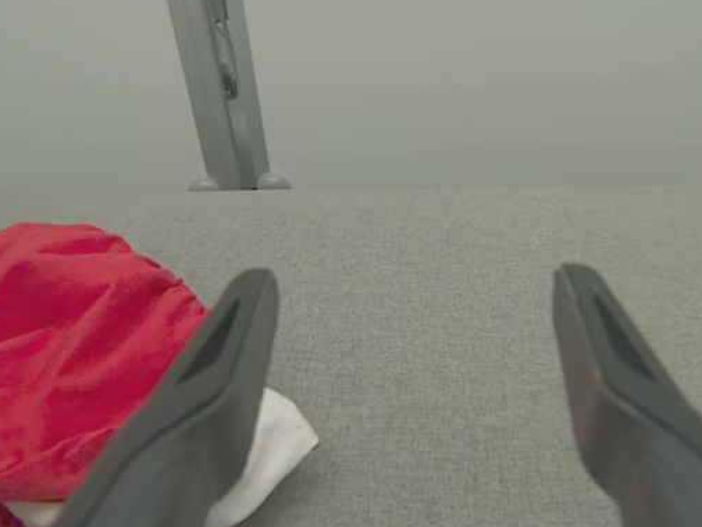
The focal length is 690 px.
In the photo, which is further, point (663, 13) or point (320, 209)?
point (663, 13)

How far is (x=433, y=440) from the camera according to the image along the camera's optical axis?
0.897 feet

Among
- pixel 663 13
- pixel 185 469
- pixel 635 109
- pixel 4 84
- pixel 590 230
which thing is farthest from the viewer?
pixel 4 84

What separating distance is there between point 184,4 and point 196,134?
140 millimetres

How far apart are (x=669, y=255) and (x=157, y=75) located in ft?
1.85

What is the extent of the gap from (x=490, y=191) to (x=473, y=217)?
0.04 metres

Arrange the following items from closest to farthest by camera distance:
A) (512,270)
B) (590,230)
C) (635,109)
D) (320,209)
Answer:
(512,270)
(590,230)
(320,209)
(635,109)

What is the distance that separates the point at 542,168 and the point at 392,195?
0.33 meters

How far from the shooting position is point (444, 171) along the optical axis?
76.0cm

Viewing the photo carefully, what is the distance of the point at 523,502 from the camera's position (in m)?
0.25

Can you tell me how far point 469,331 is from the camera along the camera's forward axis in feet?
1.07

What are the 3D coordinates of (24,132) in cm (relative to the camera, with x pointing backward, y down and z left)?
(-79.8, -15.0, 37.0)

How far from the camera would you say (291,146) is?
777 mm

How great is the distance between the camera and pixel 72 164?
0.81 m

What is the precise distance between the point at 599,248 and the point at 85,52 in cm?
58.8

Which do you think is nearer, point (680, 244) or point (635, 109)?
point (680, 244)

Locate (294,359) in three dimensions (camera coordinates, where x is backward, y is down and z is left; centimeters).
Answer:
(-31.8, 4.3, 2.6)

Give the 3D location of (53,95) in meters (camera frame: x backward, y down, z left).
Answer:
(-0.767, -0.186, 0.325)

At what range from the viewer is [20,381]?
0.25 metres

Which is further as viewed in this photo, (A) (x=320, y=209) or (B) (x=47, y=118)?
(B) (x=47, y=118)

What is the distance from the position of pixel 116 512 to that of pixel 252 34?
69.9 cm

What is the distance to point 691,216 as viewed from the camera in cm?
42.0

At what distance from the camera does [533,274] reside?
0.37 m
